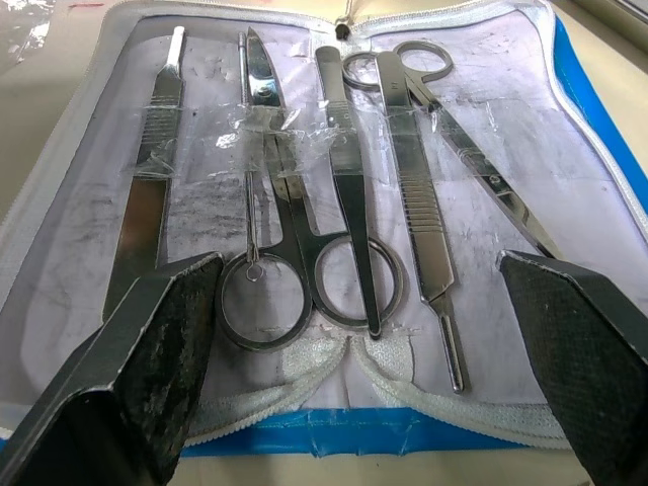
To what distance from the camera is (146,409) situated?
2.41 inches

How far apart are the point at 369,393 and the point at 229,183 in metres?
0.065

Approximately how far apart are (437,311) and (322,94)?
0.081 meters

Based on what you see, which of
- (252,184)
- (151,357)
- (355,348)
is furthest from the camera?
(252,184)

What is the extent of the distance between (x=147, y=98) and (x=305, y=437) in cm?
11.4

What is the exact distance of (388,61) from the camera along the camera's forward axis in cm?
14.1

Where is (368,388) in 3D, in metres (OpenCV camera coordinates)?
(0.009, 0.030, 0.082)

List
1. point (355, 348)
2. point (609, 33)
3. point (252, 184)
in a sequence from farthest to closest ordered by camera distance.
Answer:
point (609, 33), point (252, 184), point (355, 348)

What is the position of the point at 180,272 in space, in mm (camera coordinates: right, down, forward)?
(-29, 7, 81)

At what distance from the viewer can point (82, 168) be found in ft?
0.365

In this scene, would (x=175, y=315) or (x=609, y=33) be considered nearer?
(x=175, y=315)

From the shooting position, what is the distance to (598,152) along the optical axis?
0.383 ft

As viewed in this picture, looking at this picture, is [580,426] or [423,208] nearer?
[580,426]

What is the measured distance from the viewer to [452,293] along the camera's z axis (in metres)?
0.094

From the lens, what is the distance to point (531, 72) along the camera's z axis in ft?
0.462

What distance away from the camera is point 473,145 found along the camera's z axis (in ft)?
0.393

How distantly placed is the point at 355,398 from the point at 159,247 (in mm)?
59

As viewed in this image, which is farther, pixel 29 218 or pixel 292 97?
pixel 292 97

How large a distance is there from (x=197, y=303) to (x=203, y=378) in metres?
0.016

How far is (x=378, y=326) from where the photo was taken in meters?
0.089

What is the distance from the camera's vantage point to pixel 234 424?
7.6 centimetres

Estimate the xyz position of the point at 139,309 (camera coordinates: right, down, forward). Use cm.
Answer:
(-3.1, 1.2, 6.7)

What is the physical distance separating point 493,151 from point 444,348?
64 millimetres
